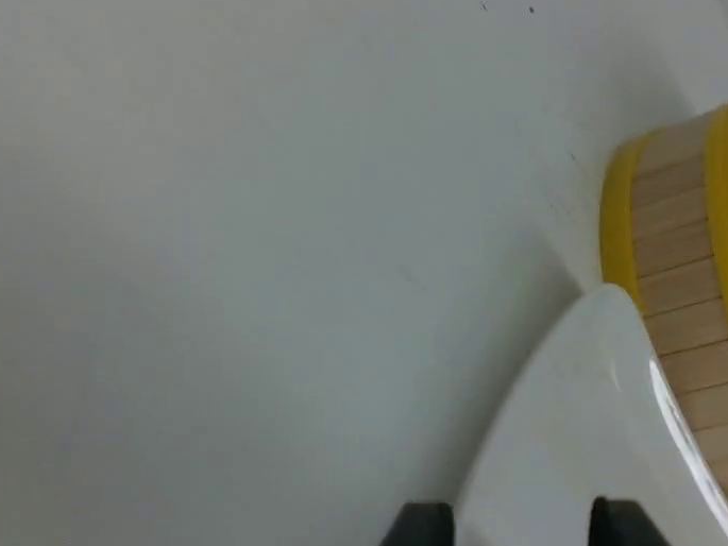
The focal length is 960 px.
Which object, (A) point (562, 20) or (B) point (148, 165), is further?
(A) point (562, 20)

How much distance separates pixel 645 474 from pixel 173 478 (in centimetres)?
24.2

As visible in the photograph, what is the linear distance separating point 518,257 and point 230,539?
0.604 ft

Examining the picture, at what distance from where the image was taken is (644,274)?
41.8cm

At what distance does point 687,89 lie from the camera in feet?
2.062

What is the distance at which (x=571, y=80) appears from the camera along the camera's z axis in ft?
1.524

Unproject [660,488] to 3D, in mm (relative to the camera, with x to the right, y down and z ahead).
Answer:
(126, 92, 395)

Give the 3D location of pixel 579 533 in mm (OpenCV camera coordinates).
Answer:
(77, 93, 333)

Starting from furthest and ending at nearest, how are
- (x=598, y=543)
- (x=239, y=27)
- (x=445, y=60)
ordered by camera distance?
(x=445, y=60), (x=239, y=27), (x=598, y=543)

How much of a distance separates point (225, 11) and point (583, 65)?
0.859 feet

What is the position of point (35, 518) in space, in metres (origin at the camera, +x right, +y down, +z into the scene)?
(-0.060, 0.045, 0.184)

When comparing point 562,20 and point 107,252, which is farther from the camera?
point 562,20

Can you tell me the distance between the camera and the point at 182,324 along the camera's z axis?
226mm

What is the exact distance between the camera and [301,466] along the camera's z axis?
240 mm

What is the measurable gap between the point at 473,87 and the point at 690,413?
174 mm

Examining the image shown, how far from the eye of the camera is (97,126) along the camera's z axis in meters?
0.227

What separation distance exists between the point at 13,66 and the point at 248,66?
0.074 metres

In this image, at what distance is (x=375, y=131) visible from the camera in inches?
12.36

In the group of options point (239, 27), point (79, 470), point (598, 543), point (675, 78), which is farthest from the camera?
point (675, 78)

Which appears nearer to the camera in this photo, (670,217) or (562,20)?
(670,217)

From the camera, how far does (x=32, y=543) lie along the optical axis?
0.182 meters

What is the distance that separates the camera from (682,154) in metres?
0.431

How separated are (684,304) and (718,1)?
46.7 cm
